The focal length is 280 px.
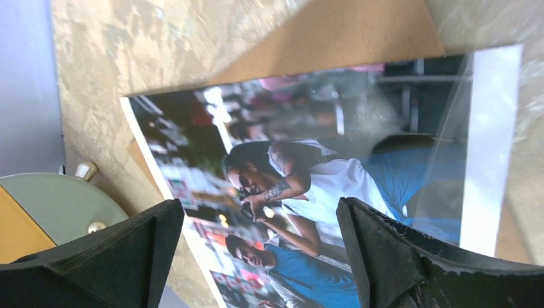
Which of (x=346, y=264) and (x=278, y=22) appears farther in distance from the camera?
(x=346, y=264)

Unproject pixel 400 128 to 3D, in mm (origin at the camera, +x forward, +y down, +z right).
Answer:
(146, -15, 66)

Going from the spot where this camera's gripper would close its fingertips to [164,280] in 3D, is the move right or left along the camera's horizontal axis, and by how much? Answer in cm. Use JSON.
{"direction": "left", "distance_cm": 4.2}

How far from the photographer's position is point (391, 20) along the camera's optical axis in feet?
0.41

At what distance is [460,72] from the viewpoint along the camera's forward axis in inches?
4.77

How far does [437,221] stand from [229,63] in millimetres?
164

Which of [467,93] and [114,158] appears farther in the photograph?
[114,158]

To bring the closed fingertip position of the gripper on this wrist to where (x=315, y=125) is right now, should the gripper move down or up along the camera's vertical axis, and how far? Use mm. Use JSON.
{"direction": "up", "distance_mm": 44}

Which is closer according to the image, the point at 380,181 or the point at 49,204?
the point at 380,181

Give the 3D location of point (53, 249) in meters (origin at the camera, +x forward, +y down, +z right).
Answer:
(0.080, 0.028, -0.066)

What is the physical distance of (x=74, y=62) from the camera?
284mm

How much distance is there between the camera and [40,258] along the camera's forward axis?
70mm

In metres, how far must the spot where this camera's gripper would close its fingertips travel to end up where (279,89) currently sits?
0.07

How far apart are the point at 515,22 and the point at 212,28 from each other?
0.16 metres

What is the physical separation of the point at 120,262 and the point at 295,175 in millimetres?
131

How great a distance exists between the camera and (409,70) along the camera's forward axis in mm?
130

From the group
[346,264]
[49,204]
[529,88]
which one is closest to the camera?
[529,88]

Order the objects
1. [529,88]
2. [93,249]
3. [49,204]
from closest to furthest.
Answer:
[93,249], [529,88], [49,204]

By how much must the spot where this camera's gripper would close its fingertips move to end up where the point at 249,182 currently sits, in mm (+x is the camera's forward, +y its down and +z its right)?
(81, -4, -14)

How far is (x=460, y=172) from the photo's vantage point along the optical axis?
0.14 meters

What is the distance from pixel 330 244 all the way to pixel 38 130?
440 mm

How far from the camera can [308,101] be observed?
16.5 cm

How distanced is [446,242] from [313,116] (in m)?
0.11

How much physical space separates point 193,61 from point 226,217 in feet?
0.49

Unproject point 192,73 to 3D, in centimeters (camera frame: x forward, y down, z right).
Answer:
(20.7, -6.3, -6.3)

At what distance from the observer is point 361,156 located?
166 millimetres

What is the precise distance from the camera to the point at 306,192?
20.3 centimetres
